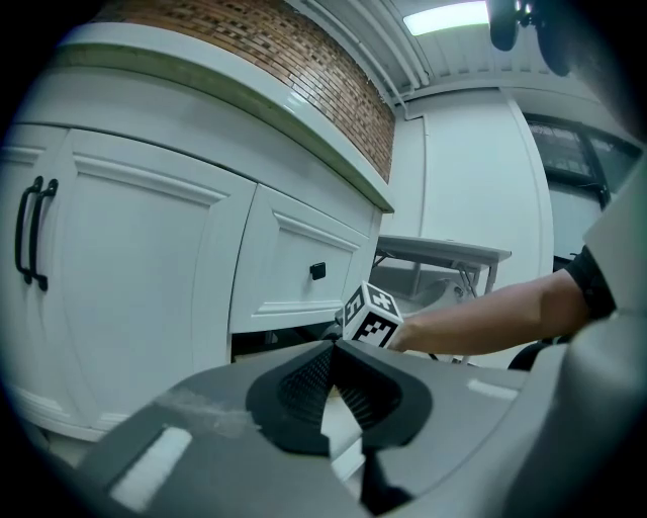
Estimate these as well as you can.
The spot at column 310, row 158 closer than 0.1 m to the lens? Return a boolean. false
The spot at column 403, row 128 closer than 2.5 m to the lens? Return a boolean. true
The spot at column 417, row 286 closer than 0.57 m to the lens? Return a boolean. false
